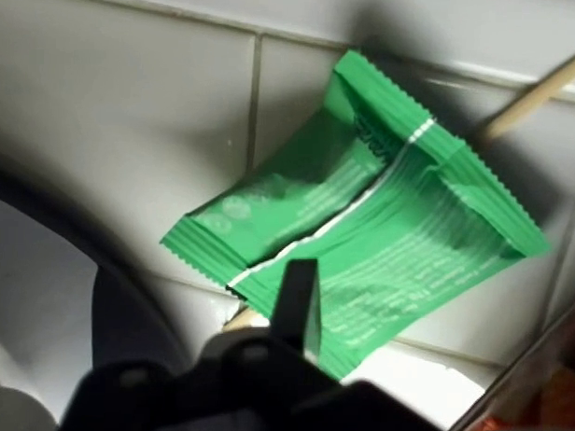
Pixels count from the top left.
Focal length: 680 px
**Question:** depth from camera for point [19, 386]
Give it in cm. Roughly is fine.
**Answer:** 25

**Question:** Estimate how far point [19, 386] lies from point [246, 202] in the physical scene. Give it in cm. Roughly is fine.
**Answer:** 10

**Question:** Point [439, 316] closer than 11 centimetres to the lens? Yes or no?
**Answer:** No.

